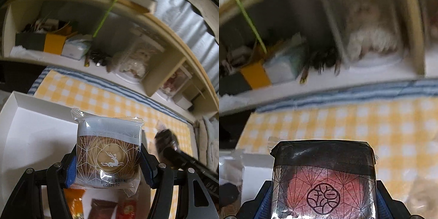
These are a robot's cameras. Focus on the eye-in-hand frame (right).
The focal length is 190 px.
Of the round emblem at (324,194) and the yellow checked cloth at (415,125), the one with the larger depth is the yellow checked cloth.
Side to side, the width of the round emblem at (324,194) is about 1.9 cm.
